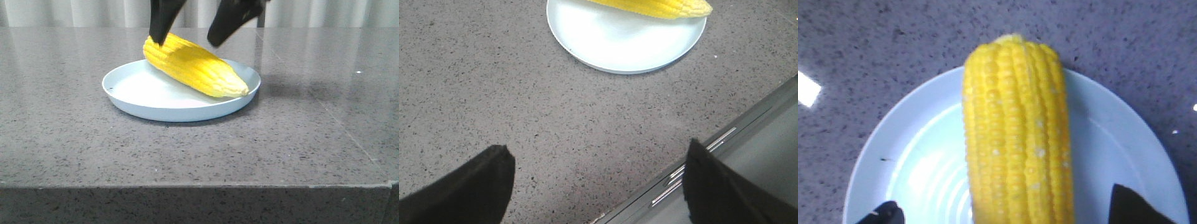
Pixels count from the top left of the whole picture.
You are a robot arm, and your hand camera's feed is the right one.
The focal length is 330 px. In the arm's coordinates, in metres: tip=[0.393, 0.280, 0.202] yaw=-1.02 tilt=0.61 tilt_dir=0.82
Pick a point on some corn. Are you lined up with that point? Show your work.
Corn: at (1018, 168)
Spot straight below the gripper: (1021, 219)
Gap right in the picture: about -0.001 m
Gap up in the picture: about 0.022 m
Picture right, in the arm's axes = (cos(yaw), sin(yaw)) = (cos(-1.02), sin(-1.02)) = (0.523, -0.852)
Picture up, in the arm's axes = (-sin(yaw), cos(yaw)) = (0.852, 0.523)
Move = gap right * picture right + gap up * picture up = -0.001 * (0.523, -0.852) + 0.022 * (0.852, 0.523) = (0.018, 0.012) m
Goal = tip + move = (0.393, 0.280) + (0.018, 0.012) = (0.411, 0.292) m
Length of the move = sqrt(0.018^2 + 0.012^2) = 0.022 m
Lined up (within 0.02 m)? 0.022 >= 0.02, so no
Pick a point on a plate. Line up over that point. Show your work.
Plate: at (912, 168)
Spot straight below the gripper: (1021, 219)
Gap right in the picture: about -0.075 m
Gap up in the picture: about 0.031 m
Picture right, in the arm's axes = (cos(yaw), sin(yaw)) = (cos(-1.02), sin(-1.02)) = (0.523, -0.852)
Picture up, in the arm's axes = (-sin(yaw), cos(yaw)) = (0.852, 0.523)
Move = gap right * picture right + gap up * picture up = -0.075 * (0.523, -0.852) + 0.031 * (0.852, 0.523) = (-0.013, 0.080) m
Goal = tip + move = (0.393, 0.280) + (-0.013, 0.080) = (0.380, 0.360) m
Length of the move = sqrt((-0.013)^2 + 0.080^2) = 0.081 m
Lined up before the move (within 0.02 m)? 0.081 >= 0.02, so no
